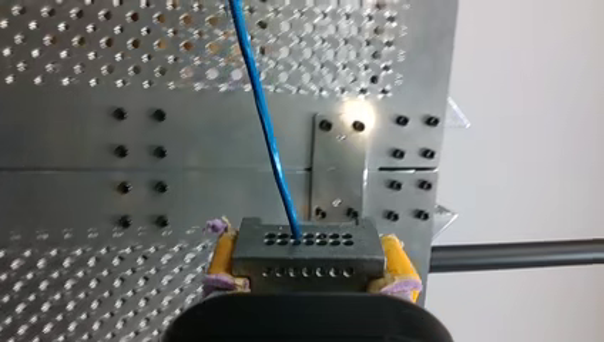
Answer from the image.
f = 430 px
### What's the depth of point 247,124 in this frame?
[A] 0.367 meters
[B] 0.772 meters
[A] 0.367 meters

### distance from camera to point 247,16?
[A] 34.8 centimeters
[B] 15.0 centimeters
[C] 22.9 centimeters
[A] 34.8 centimeters

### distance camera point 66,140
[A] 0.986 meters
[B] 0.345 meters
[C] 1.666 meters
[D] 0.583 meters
[B] 0.345 meters

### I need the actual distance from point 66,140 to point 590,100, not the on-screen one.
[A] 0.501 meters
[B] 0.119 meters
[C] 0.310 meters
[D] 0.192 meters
[A] 0.501 meters

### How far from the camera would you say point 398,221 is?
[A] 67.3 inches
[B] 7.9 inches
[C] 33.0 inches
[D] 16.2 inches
[D] 16.2 inches

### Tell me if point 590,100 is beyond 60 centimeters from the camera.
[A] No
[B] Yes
[A] No

